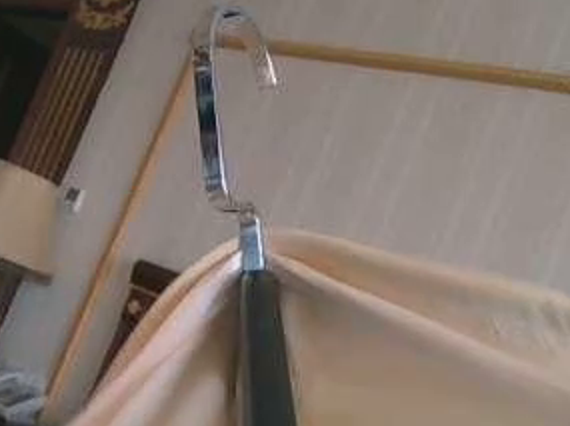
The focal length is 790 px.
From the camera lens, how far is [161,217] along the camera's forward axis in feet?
8.429

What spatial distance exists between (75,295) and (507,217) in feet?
4.705

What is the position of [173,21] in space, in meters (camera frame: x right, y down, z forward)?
(-0.401, -0.677, 2.861)

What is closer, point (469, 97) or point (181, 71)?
point (469, 97)

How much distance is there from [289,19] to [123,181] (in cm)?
76.8

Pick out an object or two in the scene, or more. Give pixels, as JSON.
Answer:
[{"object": "silver hook", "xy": [211, 107]}]

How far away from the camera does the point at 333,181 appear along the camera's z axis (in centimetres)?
229.4

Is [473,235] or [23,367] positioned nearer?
[473,235]

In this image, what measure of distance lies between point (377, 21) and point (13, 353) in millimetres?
1631

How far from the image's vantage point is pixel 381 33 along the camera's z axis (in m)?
2.399

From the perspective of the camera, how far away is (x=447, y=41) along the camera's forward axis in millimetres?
2283

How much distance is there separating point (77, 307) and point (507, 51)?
1.543 meters

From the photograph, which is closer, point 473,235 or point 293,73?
point 473,235

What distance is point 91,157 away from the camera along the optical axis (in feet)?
9.299

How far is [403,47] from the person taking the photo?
2346 mm

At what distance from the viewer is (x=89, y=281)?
8.613 feet

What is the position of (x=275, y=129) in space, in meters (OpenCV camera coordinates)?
(-0.034, -0.253, 2.462)

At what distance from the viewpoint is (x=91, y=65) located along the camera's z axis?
2986 mm
